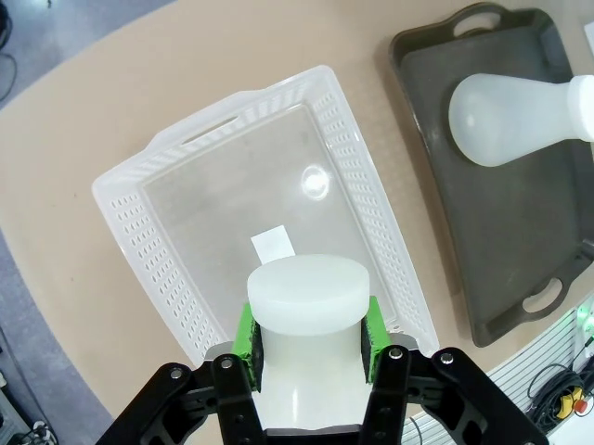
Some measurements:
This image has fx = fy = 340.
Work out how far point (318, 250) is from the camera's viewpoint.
34.0 centimeters.
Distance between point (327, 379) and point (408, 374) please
4.4 centimeters.
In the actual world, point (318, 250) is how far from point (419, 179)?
13.1 centimeters.
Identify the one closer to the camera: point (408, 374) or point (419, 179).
Point (408, 374).
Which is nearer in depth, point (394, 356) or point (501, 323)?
Point (394, 356).
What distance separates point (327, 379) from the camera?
13.1 centimeters.
